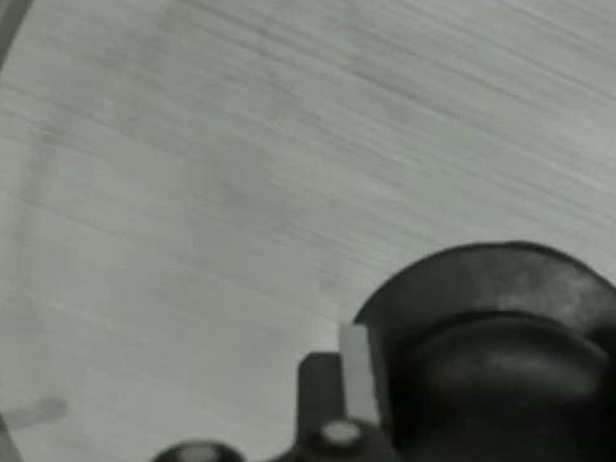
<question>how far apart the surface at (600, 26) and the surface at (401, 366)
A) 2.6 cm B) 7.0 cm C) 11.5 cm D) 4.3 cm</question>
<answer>C)</answer>
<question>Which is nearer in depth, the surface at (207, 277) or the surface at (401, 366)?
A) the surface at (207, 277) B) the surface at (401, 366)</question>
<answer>B)</answer>
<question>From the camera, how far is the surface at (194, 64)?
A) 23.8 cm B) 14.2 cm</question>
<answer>A)</answer>
